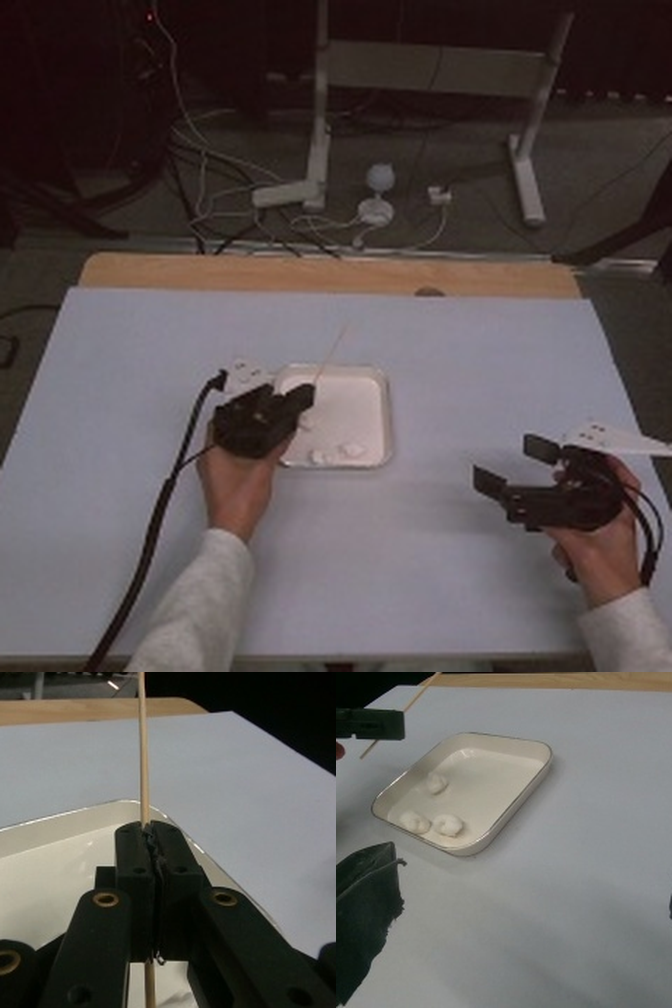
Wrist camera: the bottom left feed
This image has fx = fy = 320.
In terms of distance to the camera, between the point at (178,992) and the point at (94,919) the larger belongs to the point at (178,992).
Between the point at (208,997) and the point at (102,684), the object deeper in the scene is the point at (102,684).
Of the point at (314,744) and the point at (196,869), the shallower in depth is the point at (196,869).
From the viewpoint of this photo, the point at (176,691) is 1.178m away.
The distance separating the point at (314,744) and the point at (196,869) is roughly 0.845m.
